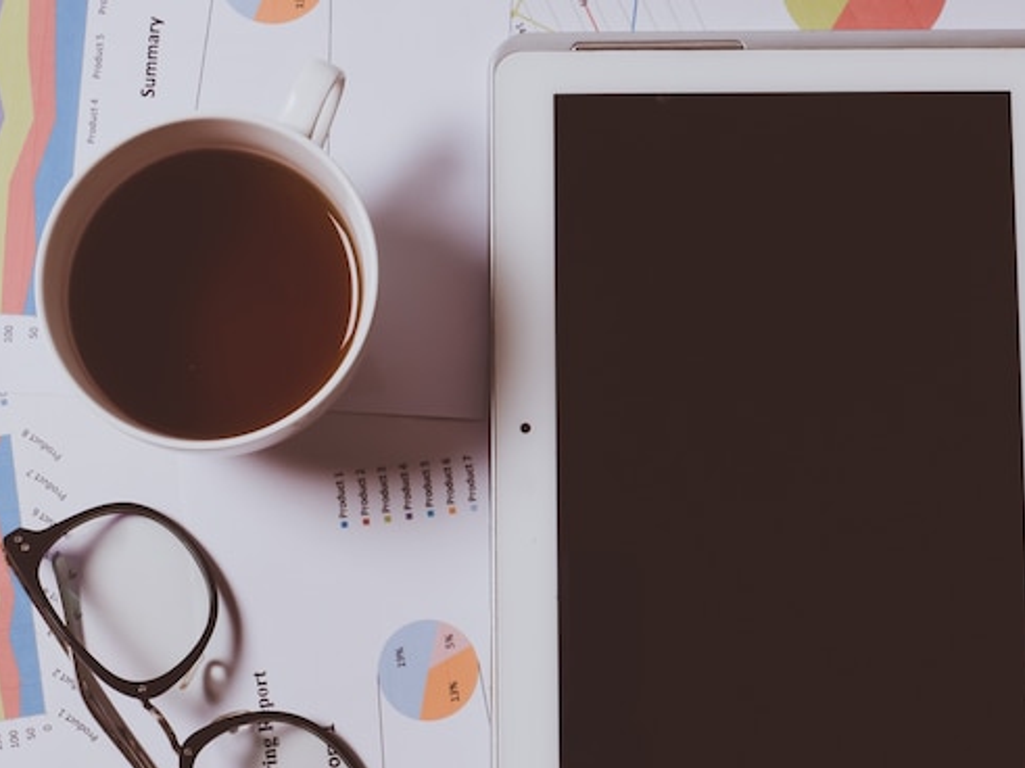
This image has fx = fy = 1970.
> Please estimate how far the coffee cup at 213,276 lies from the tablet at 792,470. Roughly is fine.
17 cm
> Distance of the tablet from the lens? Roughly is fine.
57 cm
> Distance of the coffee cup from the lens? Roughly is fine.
55 cm
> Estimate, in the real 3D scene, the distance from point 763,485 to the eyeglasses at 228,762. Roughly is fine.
18 cm
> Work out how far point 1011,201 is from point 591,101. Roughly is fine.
12 cm
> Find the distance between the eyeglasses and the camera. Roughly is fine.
58 cm
